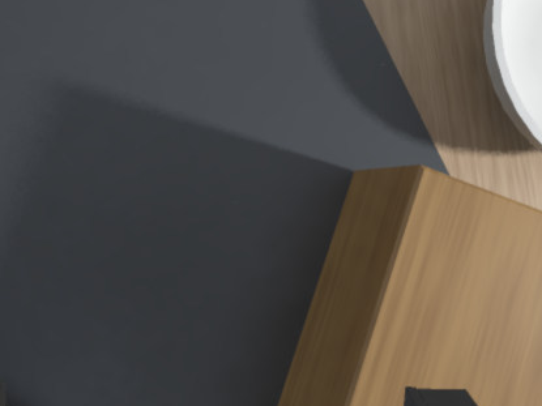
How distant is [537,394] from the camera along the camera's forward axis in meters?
0.18

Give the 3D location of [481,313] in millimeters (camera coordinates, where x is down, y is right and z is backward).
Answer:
(30, 56, -173)

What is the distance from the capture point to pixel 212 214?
0.678 feet

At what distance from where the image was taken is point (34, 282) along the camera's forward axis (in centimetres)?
19.4

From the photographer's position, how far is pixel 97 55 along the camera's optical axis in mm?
196

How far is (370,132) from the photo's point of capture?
0.719 ft

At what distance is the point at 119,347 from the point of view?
0.658 feet

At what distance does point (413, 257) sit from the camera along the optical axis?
0.17 metres

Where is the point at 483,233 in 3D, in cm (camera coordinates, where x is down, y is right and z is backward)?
(0.8, 5.8, -17.3)

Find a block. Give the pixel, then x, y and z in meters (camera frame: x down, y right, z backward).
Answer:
(429, 321), at (0.031, 0.042, -0.170)

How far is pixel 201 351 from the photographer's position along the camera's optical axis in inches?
8.14
